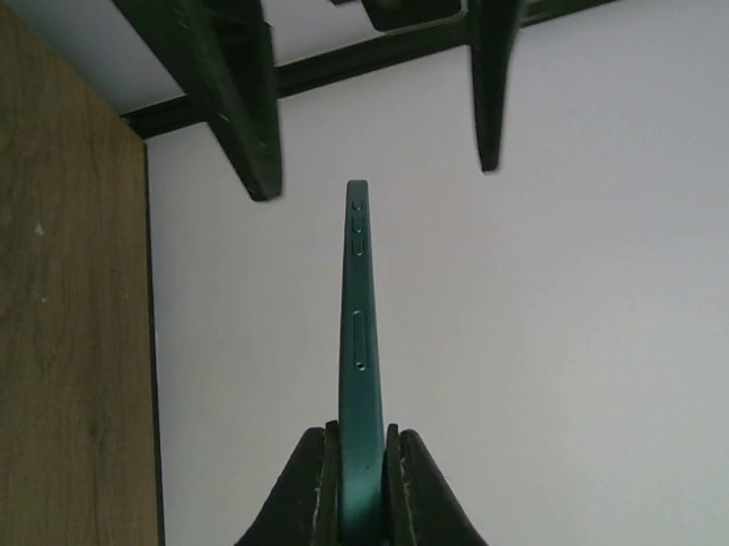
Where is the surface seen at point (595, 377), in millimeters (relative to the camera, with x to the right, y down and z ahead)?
(230, 104, 507)

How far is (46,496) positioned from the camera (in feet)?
1.226

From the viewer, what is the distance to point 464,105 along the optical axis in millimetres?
645

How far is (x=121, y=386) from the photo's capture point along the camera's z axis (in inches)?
19.53

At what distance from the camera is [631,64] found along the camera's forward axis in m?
0.621

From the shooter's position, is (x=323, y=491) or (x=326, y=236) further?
(x=326, y=236)

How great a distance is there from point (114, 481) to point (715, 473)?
1.776 feet

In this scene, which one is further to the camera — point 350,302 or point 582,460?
point 582,460

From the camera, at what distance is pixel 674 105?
1.941 ft

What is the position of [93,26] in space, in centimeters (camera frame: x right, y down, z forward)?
(-31.0, -28.2, 58.2)

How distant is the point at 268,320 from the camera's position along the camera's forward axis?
593 millimetres

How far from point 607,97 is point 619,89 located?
1.8cm

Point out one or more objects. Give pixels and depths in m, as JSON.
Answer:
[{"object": "teal case", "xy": [356, 316], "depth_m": 0.113}]

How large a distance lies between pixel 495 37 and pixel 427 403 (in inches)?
17.59

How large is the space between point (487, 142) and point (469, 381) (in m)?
0.419

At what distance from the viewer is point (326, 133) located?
0.669 metres

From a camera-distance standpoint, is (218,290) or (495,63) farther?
(218,290)

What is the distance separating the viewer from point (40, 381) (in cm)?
39.5
